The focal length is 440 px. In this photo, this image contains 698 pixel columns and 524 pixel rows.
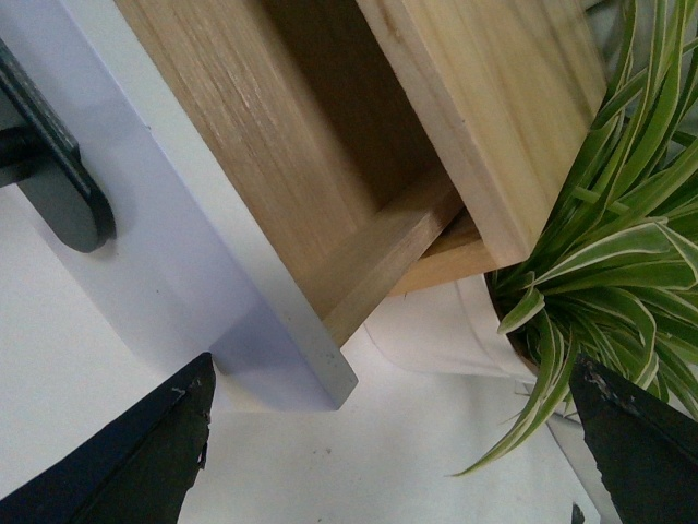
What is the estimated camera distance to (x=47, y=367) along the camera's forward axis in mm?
212

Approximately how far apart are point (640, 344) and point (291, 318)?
244 mm

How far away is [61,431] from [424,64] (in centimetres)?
23.0

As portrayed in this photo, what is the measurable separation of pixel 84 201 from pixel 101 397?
6.99 inches

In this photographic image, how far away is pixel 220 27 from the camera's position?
17.2 centimetres

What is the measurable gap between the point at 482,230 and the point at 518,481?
449 millimetres

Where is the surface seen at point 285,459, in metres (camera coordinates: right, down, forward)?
(-0.043, 0.129, 0.290)

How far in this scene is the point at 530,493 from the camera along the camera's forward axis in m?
0.49

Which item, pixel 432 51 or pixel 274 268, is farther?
pixel 432 51

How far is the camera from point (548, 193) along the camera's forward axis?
15.4 cm

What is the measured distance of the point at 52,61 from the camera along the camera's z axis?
0.253 feet

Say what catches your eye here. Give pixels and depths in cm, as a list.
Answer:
- bar handle (55, 186): 8.9 cm
- striped-leaf plant (611, 274): 23.8 cm

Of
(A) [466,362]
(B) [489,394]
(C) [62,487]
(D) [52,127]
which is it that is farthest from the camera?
(B) [489,394]

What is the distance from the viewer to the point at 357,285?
0.12 meters

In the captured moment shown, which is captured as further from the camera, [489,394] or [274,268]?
[489,394]

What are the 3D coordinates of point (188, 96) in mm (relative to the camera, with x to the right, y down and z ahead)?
(-59, -62, 157)

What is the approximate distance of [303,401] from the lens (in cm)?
9.6

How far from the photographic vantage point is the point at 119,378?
9.17 inches
